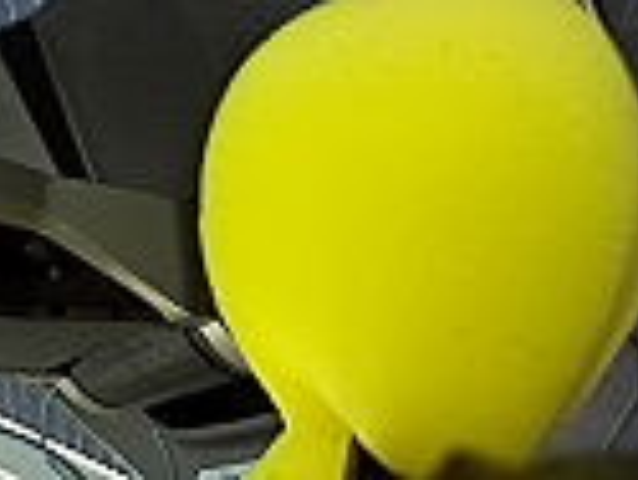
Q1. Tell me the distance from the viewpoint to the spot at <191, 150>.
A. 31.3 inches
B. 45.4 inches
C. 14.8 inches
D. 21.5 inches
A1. C

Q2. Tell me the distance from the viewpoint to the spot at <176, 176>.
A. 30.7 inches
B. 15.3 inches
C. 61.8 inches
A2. B

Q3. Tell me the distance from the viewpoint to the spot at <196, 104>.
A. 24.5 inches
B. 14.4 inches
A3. B

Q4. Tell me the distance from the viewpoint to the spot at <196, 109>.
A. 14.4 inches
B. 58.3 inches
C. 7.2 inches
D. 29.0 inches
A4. A

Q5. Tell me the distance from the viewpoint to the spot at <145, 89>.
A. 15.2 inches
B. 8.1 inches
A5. A

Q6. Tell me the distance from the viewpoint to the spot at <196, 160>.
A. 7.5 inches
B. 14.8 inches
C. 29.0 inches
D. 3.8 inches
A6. B

